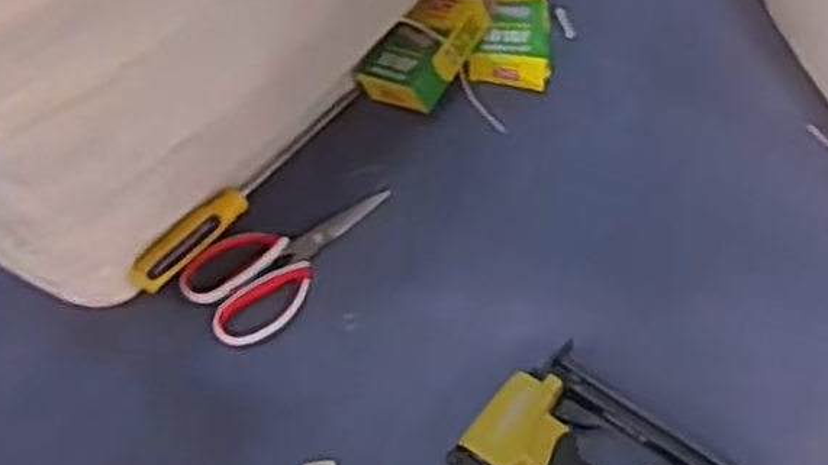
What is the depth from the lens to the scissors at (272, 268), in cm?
88.9
